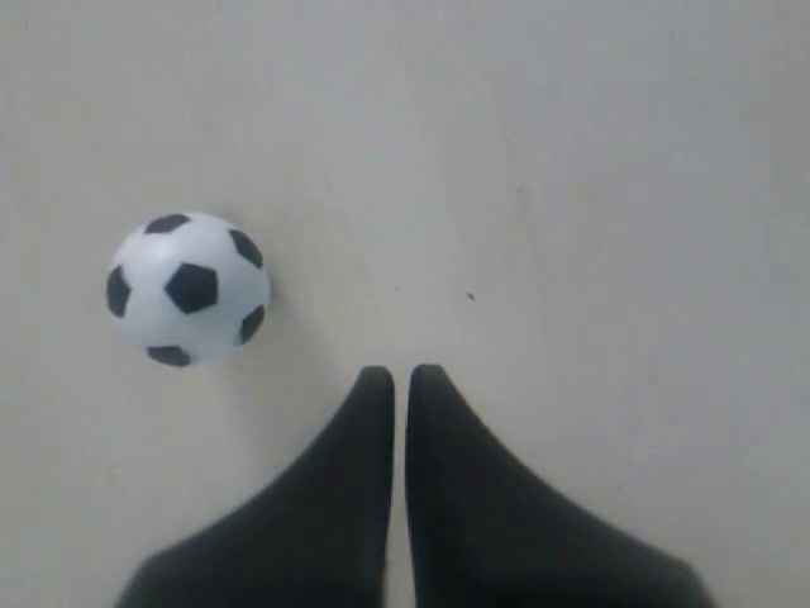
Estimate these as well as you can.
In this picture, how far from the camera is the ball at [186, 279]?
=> Around 13 cm.
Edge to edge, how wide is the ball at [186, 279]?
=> Around 3 cm.
